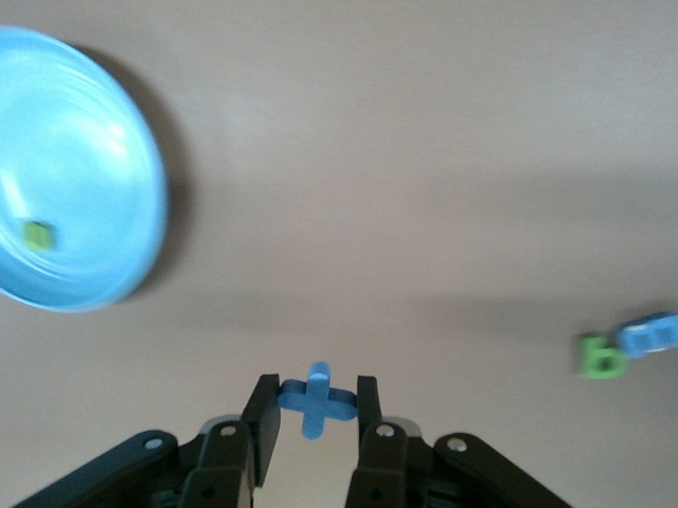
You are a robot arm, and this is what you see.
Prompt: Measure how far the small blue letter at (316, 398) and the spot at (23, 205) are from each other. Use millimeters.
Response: 312

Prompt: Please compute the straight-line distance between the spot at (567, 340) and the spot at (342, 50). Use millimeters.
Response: 253

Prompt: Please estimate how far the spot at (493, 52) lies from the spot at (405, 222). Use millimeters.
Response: 119

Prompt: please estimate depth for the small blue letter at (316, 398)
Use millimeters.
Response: 150

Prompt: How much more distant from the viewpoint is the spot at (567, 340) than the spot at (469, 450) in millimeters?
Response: 185

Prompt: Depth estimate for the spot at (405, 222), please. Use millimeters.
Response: 286

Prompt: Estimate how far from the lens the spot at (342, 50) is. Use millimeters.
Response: 264

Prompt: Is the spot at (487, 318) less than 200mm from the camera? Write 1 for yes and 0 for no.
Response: 0

